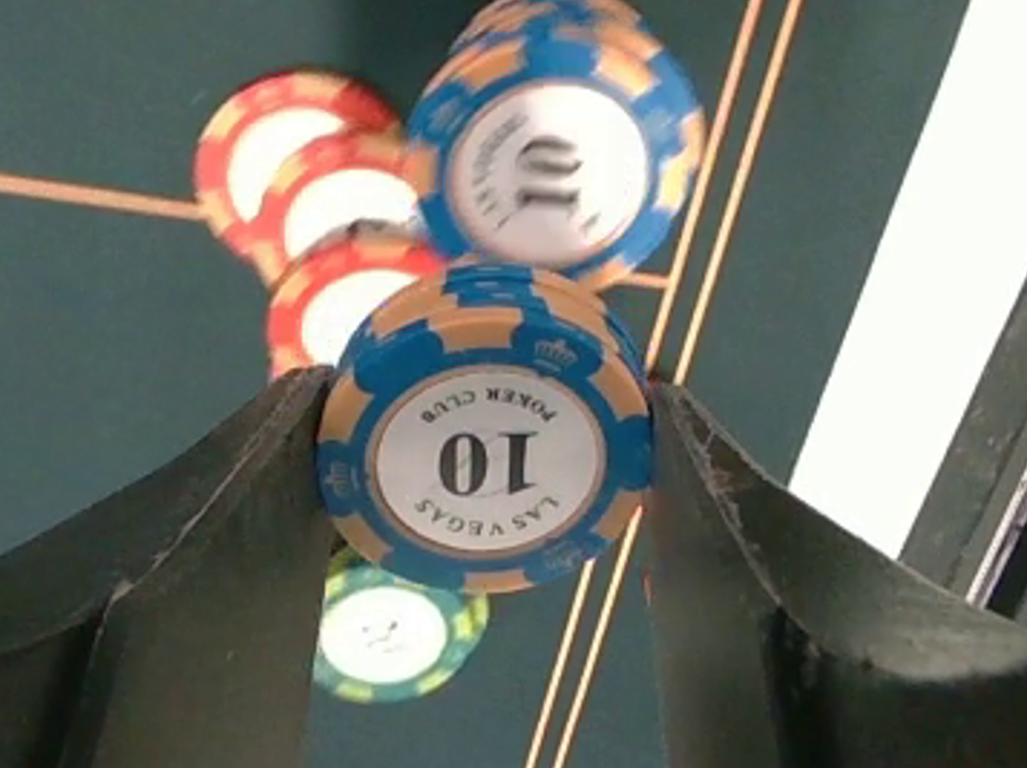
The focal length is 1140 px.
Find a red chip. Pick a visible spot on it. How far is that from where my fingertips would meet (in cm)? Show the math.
Where the fingertips would meet: pixel (488, 405), depth ≈ 14.9 cm
Red chip: pixel (286, 110), depth ≈ 20.4 cm
Forward = object depth - fingertip depth = 20.4 - 14.9 = 5.5 cm
Right of the fingertips ≈ -3.8 cm
Down from the fingertips ≈ -4.7 cm
Distance = √(forward² + right² + down²) = √(5.5² + (-3.8)² + (-4.7)²) = 8.2 cm
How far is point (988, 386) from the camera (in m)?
0.25
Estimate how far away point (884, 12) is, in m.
0.21
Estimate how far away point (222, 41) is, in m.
0.20
